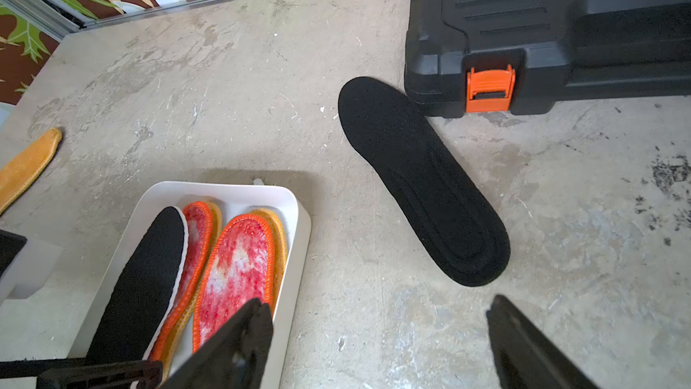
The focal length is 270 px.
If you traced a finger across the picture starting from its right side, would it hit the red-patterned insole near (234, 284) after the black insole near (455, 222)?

yes

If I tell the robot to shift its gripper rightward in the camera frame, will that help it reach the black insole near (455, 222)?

yes

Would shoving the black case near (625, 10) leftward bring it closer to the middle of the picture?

yes

